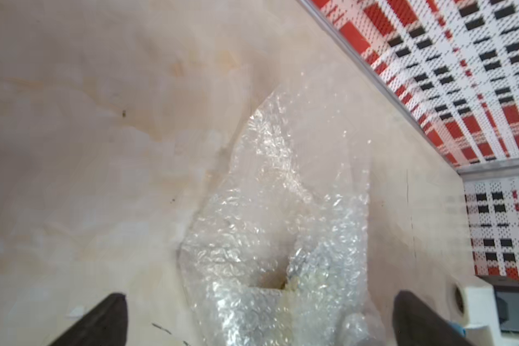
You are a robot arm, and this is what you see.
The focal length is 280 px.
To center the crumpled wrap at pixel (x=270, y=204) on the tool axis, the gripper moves 1.3 centimetres right and 6.2 centimetres down.
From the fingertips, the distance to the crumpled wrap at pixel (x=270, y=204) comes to 14.8 centimetres.
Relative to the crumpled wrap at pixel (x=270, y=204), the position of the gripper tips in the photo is lower.
